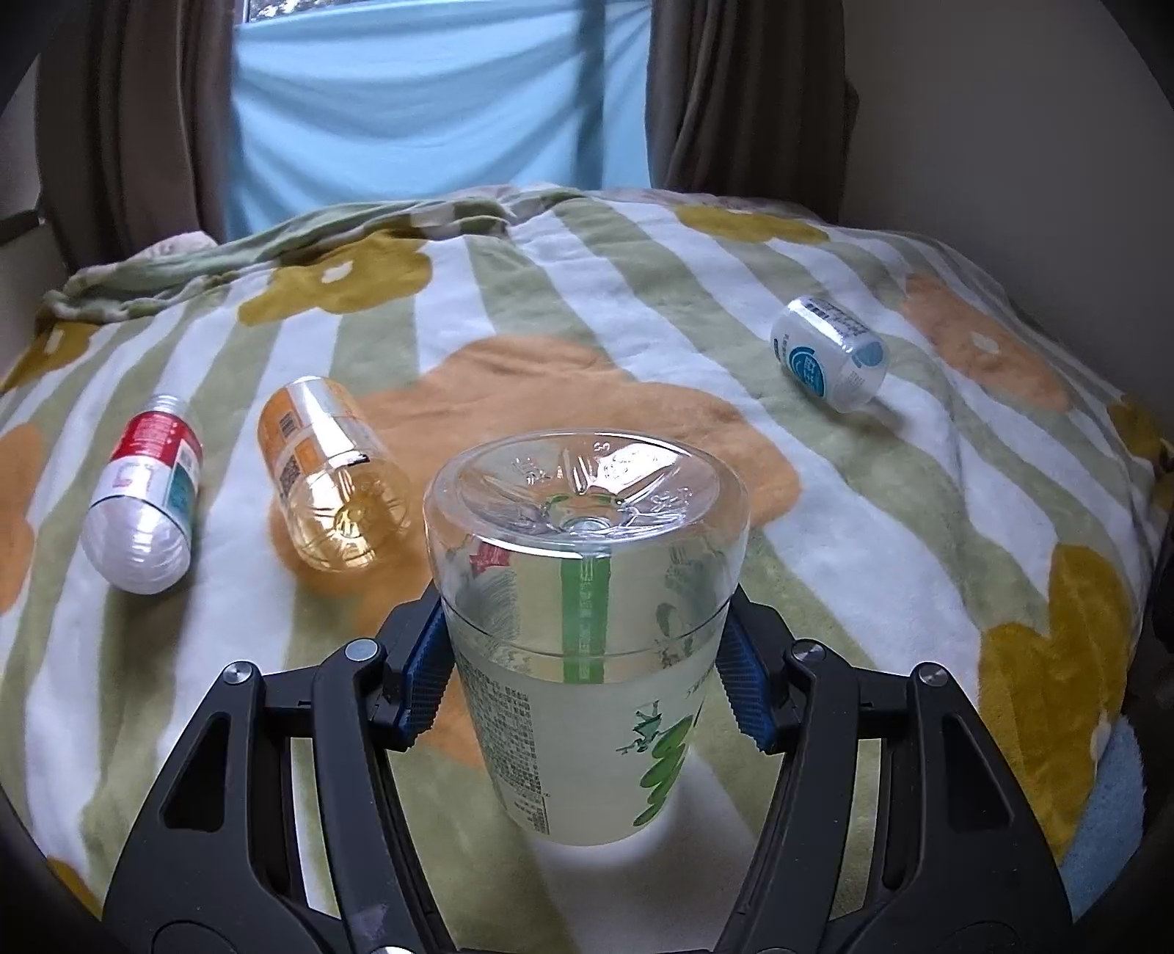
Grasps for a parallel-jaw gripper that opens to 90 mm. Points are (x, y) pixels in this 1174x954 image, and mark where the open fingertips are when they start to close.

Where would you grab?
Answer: [[258, 506], [395, 434]]

